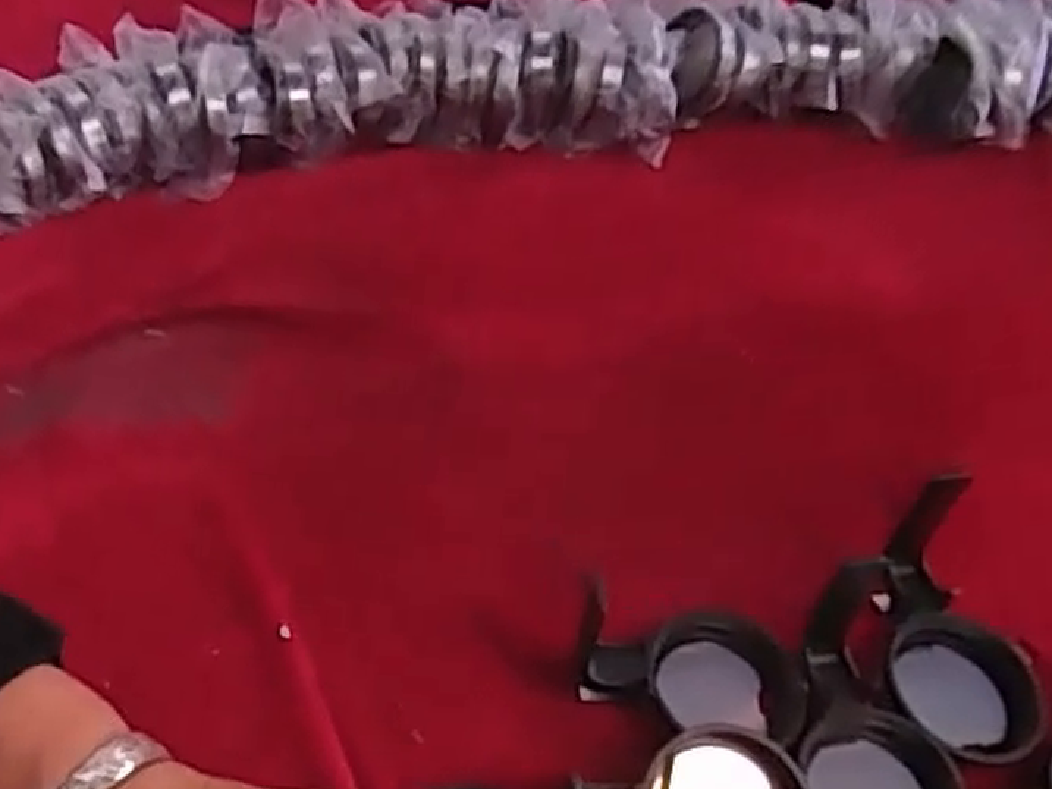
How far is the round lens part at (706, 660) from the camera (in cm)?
53.5
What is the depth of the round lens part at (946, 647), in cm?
54.2
